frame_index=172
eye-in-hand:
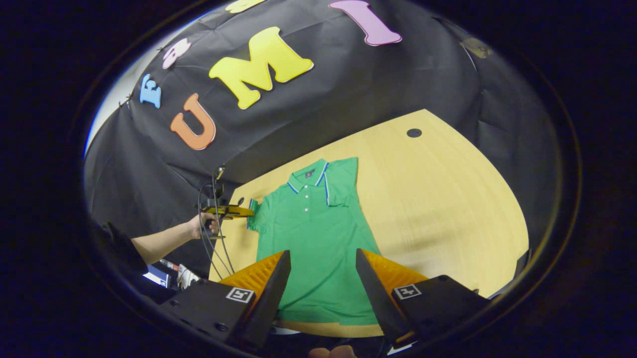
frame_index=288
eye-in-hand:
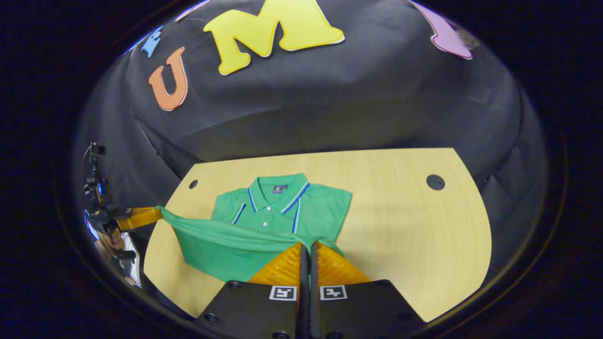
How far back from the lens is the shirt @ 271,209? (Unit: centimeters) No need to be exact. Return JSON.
{"result_cm": 37}

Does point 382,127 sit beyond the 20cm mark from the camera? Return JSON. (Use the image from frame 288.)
{"result": true}

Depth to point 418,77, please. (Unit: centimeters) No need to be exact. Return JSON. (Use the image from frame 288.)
{"result_cm": 23}

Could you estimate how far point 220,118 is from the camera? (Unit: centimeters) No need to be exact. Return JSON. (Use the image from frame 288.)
{"result_cm": 46}

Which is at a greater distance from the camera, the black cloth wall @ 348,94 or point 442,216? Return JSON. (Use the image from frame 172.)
{"result": "black cloth wall @ 348,94"}

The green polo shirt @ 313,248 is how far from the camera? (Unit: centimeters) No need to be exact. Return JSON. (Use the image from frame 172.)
{"result_cm": 37}

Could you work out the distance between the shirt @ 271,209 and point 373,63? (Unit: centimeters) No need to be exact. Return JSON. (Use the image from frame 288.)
{"result_cm": 45}

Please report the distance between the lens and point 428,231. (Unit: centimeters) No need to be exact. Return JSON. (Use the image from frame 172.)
{"result_cm": 26}

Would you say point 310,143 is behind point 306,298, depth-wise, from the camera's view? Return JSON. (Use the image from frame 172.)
{"result": true}

